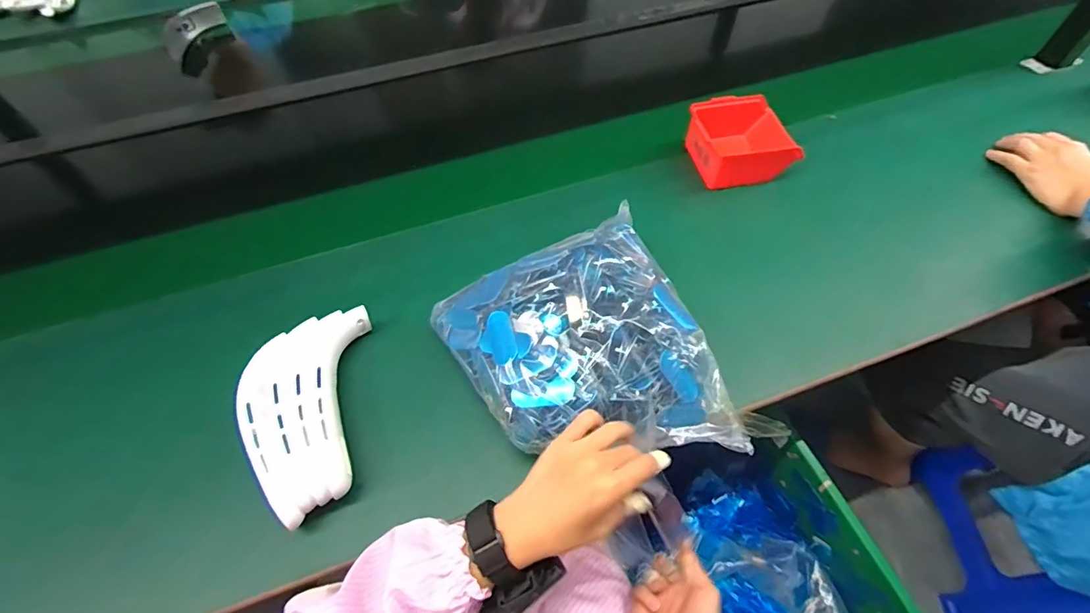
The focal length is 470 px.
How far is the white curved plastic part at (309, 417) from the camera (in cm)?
47.8
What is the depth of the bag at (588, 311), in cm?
47.7
